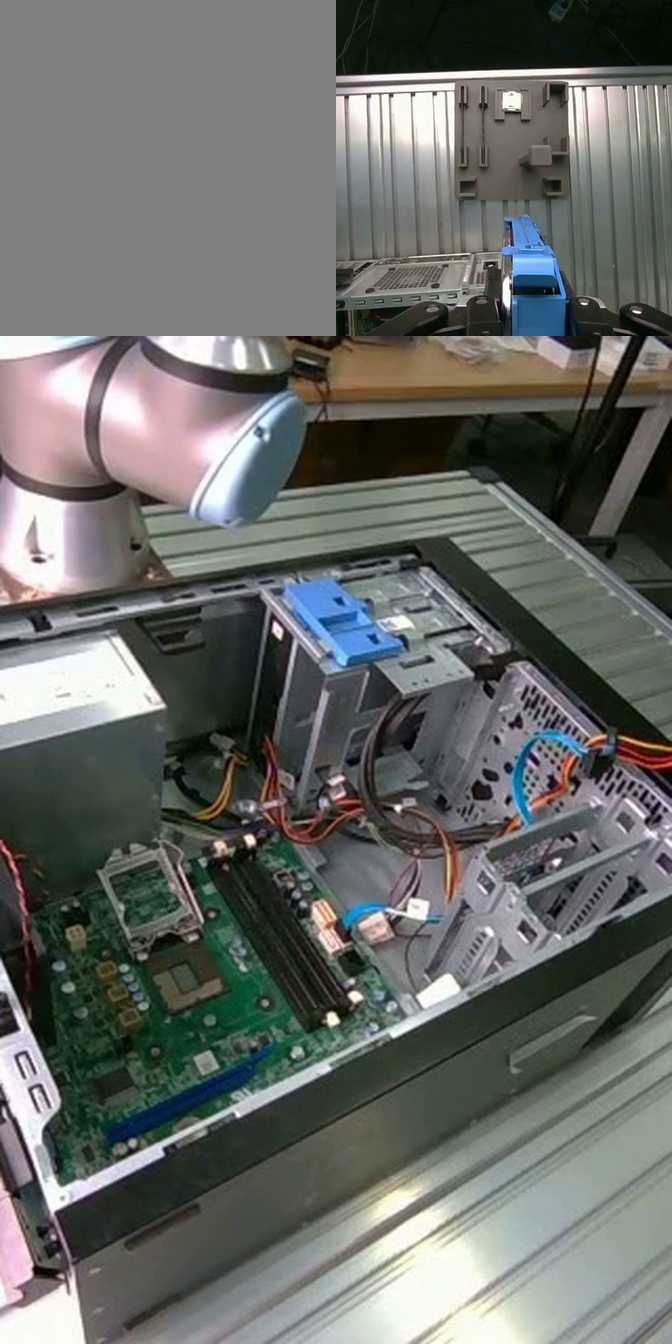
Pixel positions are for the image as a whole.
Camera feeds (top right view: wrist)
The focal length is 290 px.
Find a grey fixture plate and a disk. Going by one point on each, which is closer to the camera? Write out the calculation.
Grey fixture plate: pixel (510, 139), depth: about 52.7 cm
Disk: pixel (529, 270), depth: about 11.9 cm
Depths: 11.9 < 52.7
Closer to the camera: disk
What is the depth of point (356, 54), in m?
1.357
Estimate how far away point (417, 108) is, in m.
0.530
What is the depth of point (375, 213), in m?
0.520
